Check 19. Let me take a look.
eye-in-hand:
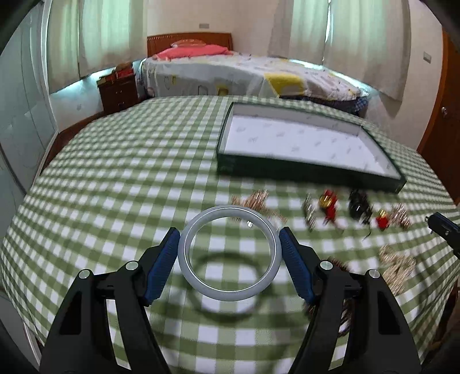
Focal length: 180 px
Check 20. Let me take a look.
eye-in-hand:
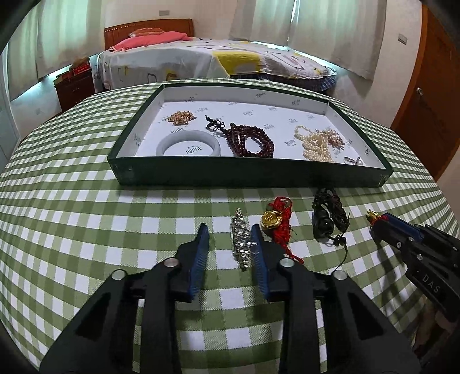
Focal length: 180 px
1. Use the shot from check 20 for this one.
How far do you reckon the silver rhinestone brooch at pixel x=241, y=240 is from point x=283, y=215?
Approximately 38 mm.
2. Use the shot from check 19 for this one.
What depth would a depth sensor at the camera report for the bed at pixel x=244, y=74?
Roughly 566 mm.
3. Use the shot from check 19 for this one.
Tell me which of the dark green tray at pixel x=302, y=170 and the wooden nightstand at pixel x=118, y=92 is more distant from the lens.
Probably the wooden nightstand.
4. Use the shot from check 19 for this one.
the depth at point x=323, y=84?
The depth is 770 mm.
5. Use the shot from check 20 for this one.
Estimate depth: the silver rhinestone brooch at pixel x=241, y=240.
119 mm from the camera.
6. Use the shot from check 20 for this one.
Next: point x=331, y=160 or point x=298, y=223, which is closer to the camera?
Point x=298, y=223, I think.
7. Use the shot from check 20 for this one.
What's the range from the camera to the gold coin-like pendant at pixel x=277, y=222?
It's about 124 mm away.
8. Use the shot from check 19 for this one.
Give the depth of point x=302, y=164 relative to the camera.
199 mm, roughly.
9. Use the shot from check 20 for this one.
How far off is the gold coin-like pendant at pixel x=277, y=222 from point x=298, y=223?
Roughly 28 mm.
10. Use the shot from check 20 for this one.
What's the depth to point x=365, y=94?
It's about 1088 mm away.
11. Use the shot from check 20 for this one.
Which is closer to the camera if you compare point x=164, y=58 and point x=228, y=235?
Point x=228, y=235 is nearer the lens.
